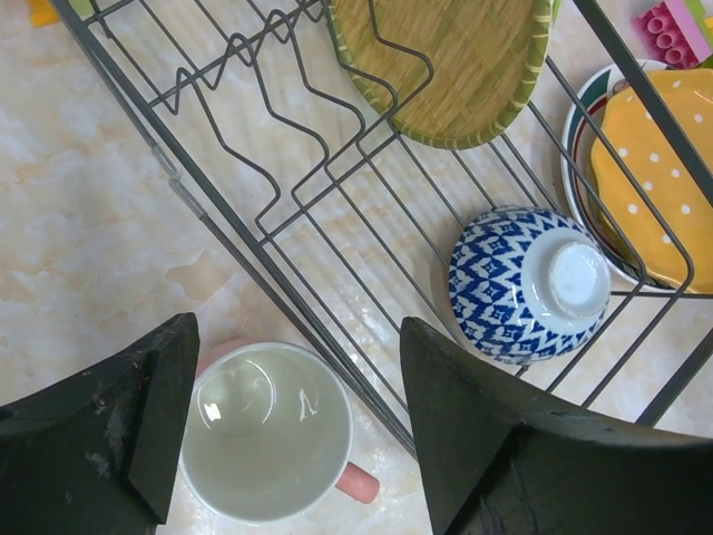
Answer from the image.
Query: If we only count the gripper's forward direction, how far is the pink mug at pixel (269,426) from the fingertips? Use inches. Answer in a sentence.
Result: Along the tool axis, the pink mug at pixel (269,426) sits beyond the tool tip by 1.4 inches.
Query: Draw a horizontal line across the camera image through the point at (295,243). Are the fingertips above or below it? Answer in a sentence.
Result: The fingertips appear below the point at (295,243) in the camera image.
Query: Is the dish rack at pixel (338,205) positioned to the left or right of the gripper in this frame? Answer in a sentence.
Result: Aligning the TCP with the dish rack at pixel (338,205) requires a shift to the right.
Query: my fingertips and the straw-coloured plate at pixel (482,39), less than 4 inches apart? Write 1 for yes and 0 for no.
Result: 0
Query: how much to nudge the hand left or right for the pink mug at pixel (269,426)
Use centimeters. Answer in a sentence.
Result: The side-to-side move that centers the gripper on the pink mug at pixel (269,426) is 1.7 centimeters to the left.
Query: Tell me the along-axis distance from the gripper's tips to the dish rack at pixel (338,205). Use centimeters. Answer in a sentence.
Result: Along the gripper's pointing direction, the dish rack at pixel (338,205) lies ahead of the fingertips by 17.6 centimeters.
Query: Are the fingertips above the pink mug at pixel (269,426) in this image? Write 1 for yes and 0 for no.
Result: 1.
